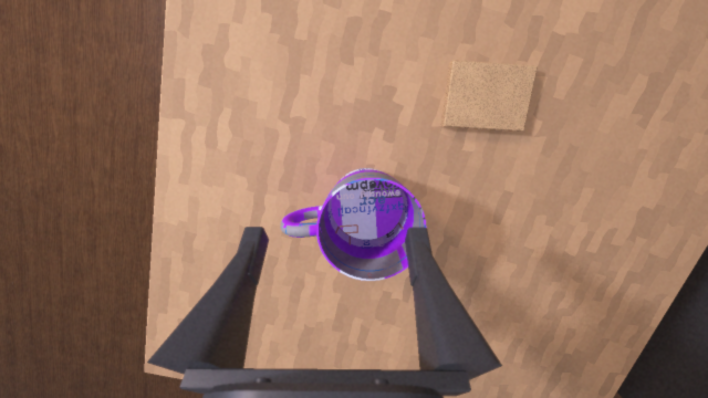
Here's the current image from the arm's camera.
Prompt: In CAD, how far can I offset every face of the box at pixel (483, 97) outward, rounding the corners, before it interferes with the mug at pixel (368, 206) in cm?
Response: About 5.6cm

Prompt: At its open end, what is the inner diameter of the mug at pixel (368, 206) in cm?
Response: About 6.8cm

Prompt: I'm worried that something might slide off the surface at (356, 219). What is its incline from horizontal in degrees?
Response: About 0°

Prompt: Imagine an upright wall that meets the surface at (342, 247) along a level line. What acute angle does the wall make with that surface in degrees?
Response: About 3°

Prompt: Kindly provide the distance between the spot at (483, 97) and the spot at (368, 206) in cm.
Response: About 12.3cm

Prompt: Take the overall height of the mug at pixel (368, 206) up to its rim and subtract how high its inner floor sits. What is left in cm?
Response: About 6.0cm

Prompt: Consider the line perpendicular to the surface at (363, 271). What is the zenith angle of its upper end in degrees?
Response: About 89°

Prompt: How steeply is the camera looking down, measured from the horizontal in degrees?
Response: About 75°

